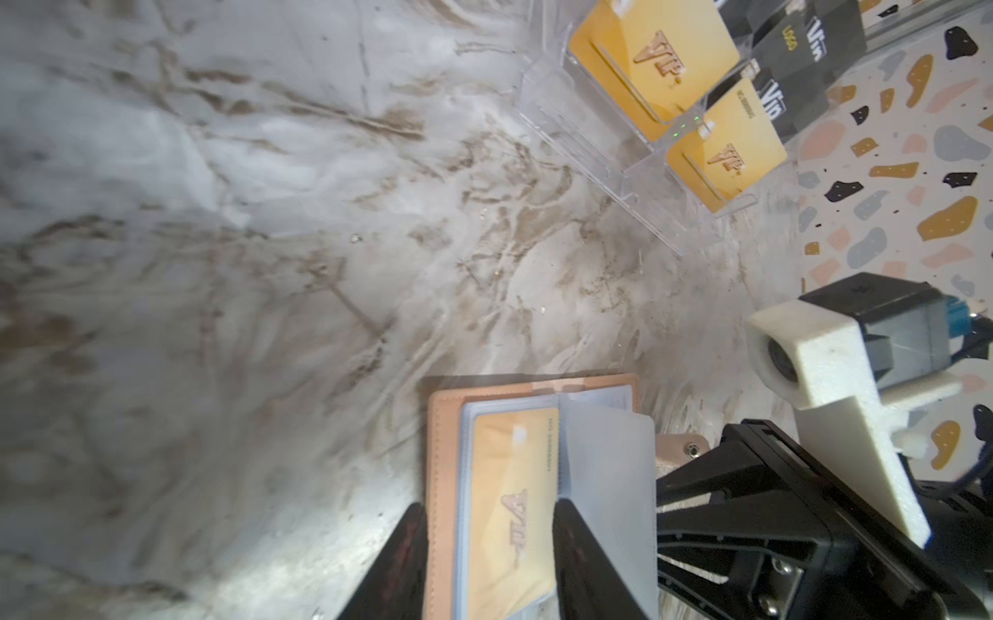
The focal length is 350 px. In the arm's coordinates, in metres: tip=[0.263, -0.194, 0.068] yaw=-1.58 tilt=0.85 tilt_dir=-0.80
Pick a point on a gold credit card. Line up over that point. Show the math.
Gold credit card: pixel (657, 50)
Where the gripper would land: (400, 467)
Error right in the image ≈ 0.113 m
Error up in the image ≈ 0.191 m
Image right, in the arm's axes = (cos(yaw), sin(yaw)) = (cos(-1.58), sin(-1.58)) = (-0.009, -1.000)
Image up, in the arm's axes = (-sin(yaw), cos(yaw)) = (1.000, -0.009)
Move = error right · image right + error up · image up = 0.113 · (-0.009, -1.000) + 0.191 · (1.000, -0.009) = (0.190, -0.115) m
Target = tip + move = (0.263, -0.194) + (0.190, -0.115) = (0.453, -0.309) m
Distance to move = √(0.190² + (-0.115)²) = 0.222 m
Already lined up (within 0.02 m)? 0.222 ≥ 0.02, so no
